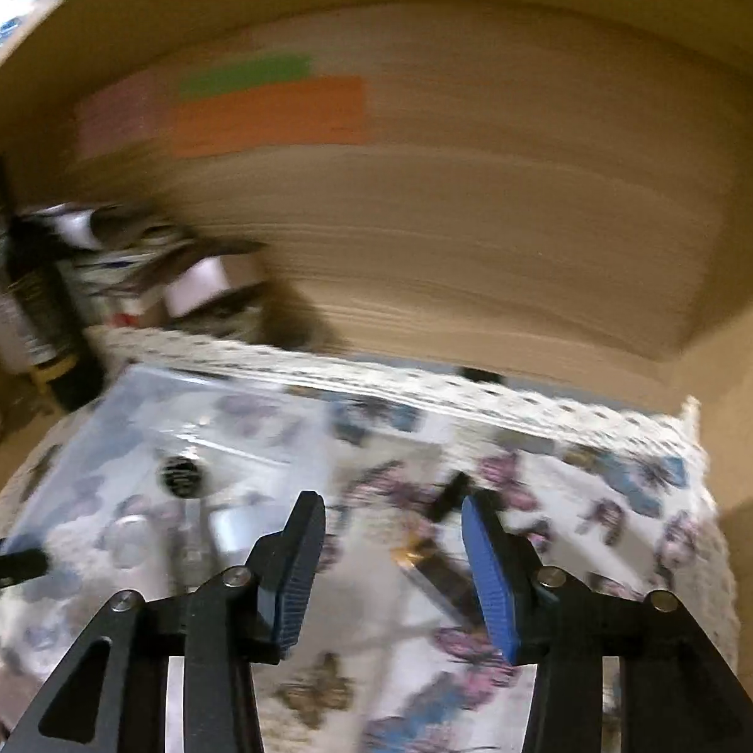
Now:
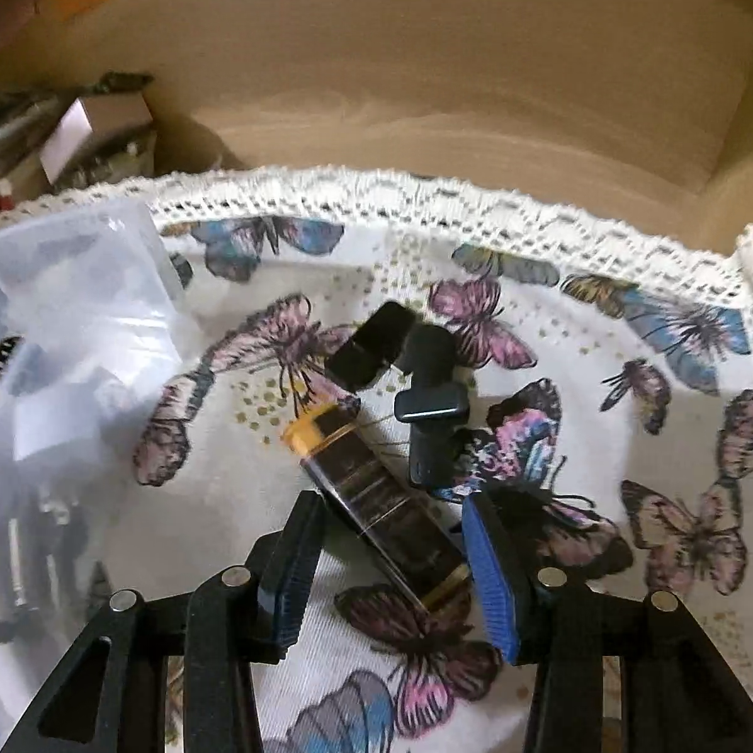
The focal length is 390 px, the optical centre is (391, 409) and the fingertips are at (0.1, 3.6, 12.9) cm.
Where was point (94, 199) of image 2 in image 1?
[227, 351]
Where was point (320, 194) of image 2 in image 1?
[405, 385]
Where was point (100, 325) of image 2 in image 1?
[249, 459]
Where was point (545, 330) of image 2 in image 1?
[547, 485]
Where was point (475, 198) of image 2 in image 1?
[507, 395]
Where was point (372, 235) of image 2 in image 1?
[441, 420]
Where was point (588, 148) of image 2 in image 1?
[587, 341]
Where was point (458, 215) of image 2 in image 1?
[496, 408]
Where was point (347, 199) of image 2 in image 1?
[424, 391]
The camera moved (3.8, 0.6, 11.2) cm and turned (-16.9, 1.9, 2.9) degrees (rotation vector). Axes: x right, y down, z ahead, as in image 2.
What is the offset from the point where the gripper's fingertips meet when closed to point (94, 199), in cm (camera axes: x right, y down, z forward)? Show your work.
In image 1: (227, 351)
Lens distortion: too large to triangulate
Depth by eye ≈ 17.1 cm
Right of the camera ≈ -19.5 cm
Down from the camera ≈ -13.8 cm
From the fingertips = (right, down, depth) - fingertips = (-19.5, -13.8, 17.1) - (0.1, 3.6, 12.9) = (-19.6, -17.4, 4.2) cm
Would closing now pinch that exact spot? no
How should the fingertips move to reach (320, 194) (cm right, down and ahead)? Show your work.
In image 1: (405, 385)
Lens distortion: too large to triangulate
Depth by eye ≈ 18.7 cm
Right of the camera ≈ -3.9 cm
Down from the camera ≈ -11.8 cm
From the fingertips = (right, down, depth) - fingertips = (-3.9, -11.8, 18.7) - (0.1, 3.6, 12.9) = (-4.0, -15.4, 5.8) cm
Would closing now pinch that exact spot? no
